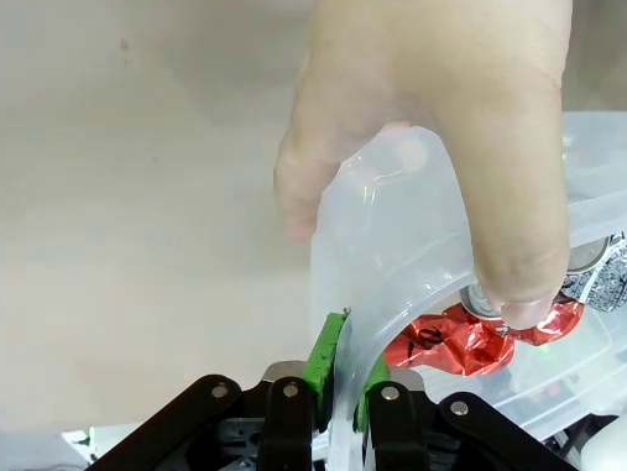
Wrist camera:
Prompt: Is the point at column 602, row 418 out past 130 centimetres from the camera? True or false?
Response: False

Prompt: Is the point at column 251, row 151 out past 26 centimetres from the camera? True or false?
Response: True

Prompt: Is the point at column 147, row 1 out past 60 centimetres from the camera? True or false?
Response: False

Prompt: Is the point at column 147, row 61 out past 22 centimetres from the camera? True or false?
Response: True

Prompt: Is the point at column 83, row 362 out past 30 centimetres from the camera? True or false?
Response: True

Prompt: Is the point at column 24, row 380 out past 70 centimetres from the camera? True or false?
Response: False

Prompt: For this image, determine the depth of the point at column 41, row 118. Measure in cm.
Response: Approximately 28.0 centimetres.

